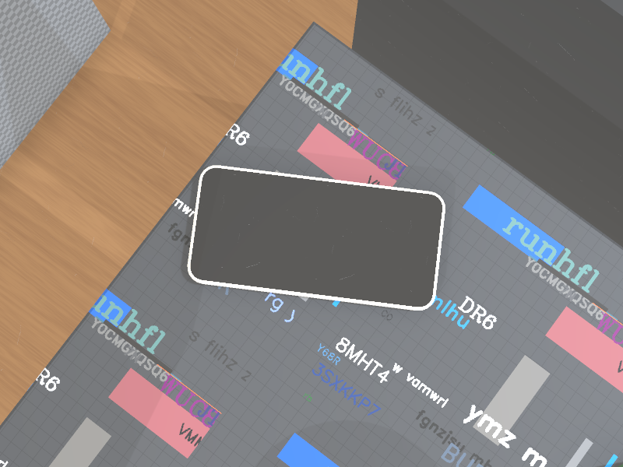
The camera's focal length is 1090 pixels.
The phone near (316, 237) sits 69.1 centimeters from the camera.
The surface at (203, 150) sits 144.9 centimeters from the camera.
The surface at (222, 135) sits 145.1 centimeters from the camera.
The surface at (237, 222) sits 69.3 centimeters from the camera.
